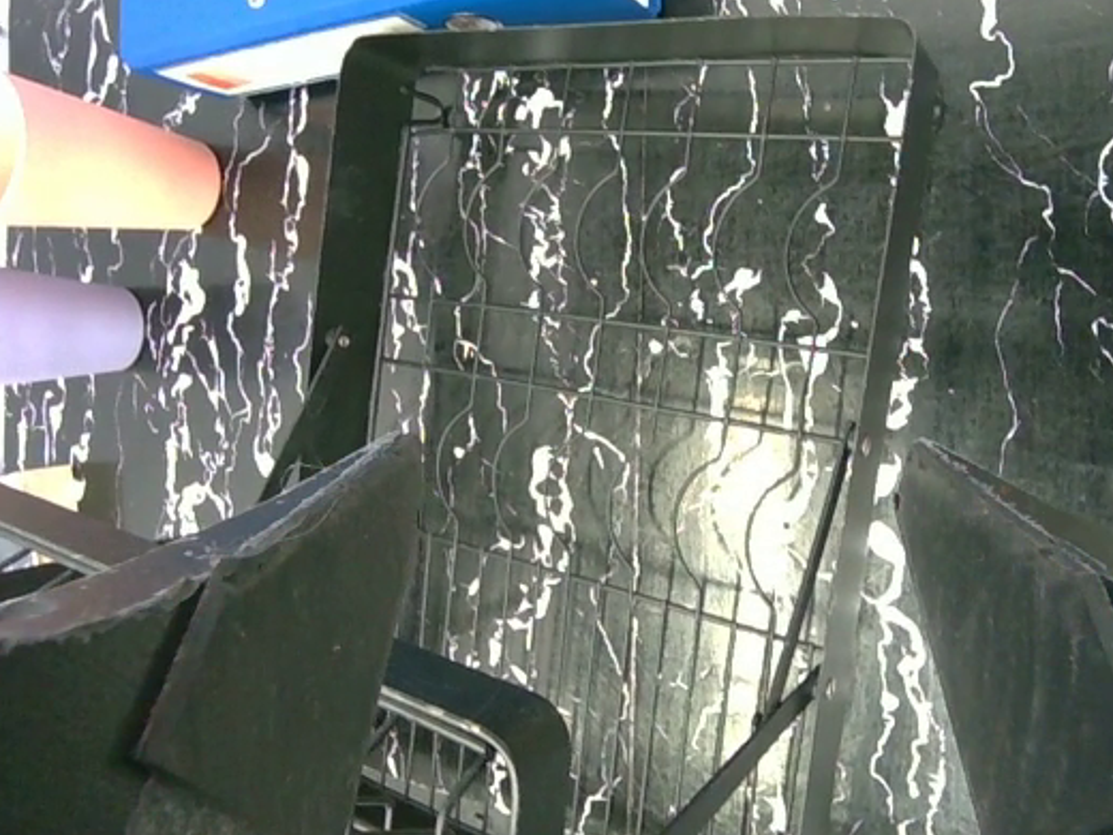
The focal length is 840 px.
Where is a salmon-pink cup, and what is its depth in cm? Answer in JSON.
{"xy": [56, 159], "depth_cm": 45.8}
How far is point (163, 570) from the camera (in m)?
0.09
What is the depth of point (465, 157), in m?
0.47
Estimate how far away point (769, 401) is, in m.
0.39
